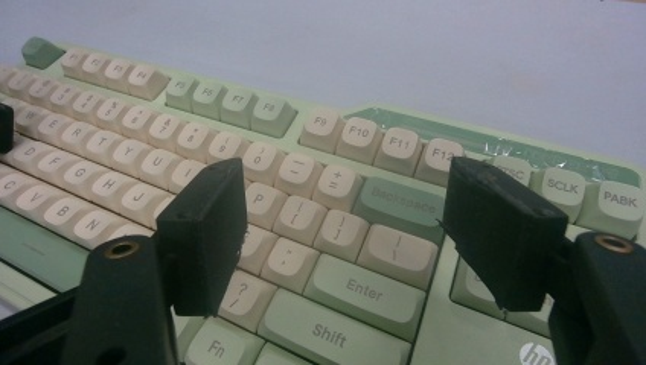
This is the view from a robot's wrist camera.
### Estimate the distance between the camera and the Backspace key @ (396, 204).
About 130mm

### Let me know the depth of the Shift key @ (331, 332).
About 109mm

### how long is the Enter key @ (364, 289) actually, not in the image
About 40mm

